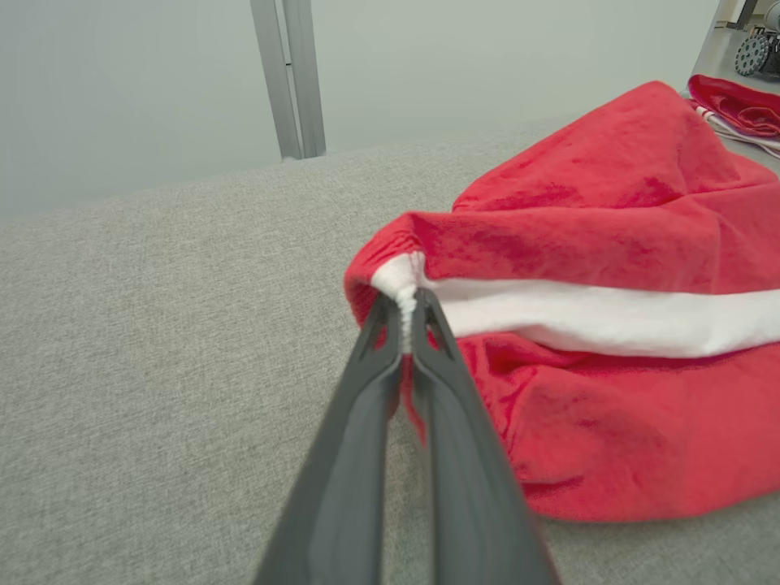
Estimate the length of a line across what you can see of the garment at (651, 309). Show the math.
Actual size ≈ 17.6 cm
Edge pixels: (555, 133), (753, 496)
Size in the image = √((753 - 555)² + (496 - 133)²) = 413 px
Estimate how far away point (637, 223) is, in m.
0.143
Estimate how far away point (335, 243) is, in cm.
24.6
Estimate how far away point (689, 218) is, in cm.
16.1
